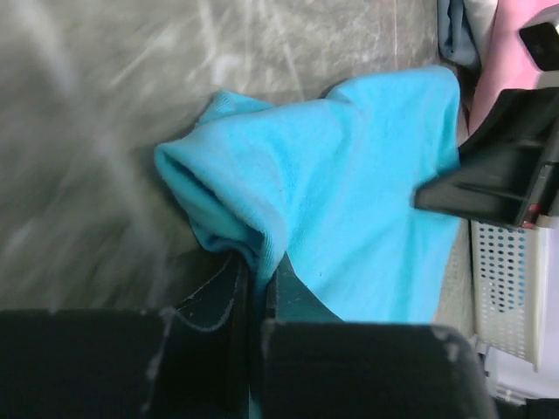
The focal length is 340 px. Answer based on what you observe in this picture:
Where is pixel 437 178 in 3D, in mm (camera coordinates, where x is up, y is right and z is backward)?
(25, 119, -255)

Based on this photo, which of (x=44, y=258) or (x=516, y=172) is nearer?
(x=44, y=258)

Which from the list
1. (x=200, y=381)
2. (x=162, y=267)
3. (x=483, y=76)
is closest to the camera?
(x=200, y=381)

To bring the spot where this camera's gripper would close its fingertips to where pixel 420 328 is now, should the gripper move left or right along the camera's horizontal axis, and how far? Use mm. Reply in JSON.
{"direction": "right", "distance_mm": 20}

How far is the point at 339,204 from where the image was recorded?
188 mm

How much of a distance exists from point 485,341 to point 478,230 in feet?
0.687

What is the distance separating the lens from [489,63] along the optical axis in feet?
1.288

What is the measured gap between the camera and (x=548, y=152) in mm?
228

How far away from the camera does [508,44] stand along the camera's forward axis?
14.45 inches

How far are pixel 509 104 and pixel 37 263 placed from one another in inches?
12.38

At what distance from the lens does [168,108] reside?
12.4 cm

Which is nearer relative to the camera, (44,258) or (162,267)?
(44,258)

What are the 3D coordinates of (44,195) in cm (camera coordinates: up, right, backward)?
(0.4, -6.6, -9.6)

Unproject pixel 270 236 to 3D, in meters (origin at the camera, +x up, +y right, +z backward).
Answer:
(-0.008, -0.003, -0.119)

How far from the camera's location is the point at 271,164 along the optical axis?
0.143 m

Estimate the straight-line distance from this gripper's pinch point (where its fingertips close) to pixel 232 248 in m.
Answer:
0.022

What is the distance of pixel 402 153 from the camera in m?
0.233

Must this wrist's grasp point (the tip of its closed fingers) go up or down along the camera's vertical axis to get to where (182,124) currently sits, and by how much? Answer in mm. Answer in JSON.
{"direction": "up", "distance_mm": 51}

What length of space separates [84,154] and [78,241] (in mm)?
27

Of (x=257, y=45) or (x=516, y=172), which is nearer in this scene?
(x=257, y=45)

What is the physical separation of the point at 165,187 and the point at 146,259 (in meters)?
0.027

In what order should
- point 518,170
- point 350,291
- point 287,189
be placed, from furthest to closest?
point 518,170 → point 350,291 → point 287,189

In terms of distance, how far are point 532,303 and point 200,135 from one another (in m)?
0.537

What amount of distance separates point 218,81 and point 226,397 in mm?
118

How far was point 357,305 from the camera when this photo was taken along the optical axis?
203 mm

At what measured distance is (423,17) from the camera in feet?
1.058

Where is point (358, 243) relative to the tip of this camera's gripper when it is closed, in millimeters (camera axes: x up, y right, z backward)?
(-2, 54, -55)
